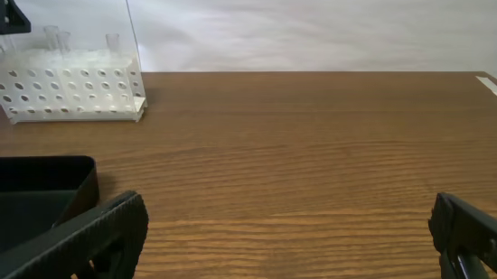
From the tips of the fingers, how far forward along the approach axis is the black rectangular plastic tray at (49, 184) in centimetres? 16.9cm.
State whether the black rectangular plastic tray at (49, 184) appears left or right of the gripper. Left.
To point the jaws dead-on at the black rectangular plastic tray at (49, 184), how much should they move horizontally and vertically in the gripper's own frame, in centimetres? Left: 26.2cm / down: 14.0cm.
